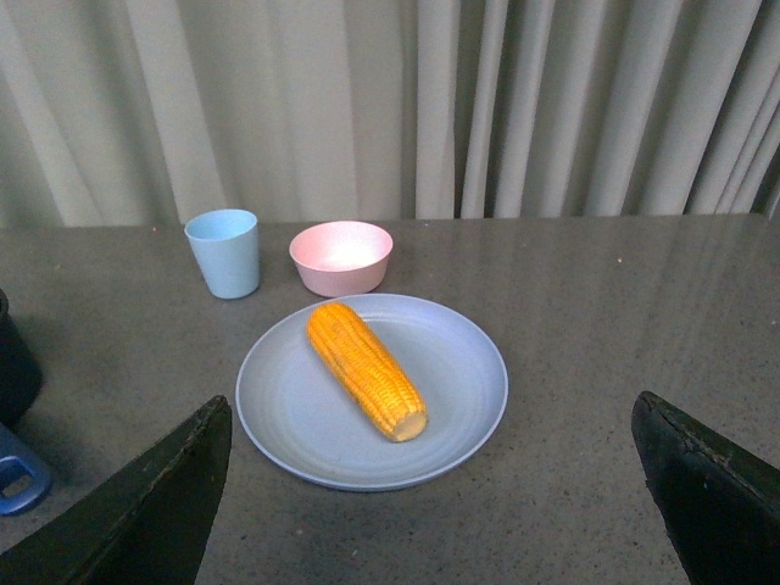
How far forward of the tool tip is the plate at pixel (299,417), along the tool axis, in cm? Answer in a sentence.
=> Along where the gripper points, the separation between its tips and the plate at pixel (299,417) is 21.7 centimetres.
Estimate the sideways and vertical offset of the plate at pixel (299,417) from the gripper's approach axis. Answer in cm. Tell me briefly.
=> You'd move 8.3 centimetres to the left and 21.2 centimetres down.
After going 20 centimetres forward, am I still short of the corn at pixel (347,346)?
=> yes
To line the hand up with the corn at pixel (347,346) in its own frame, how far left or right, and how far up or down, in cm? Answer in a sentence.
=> The gripper should go 4.4 centimetres to the left and 16.7 centimetres down.
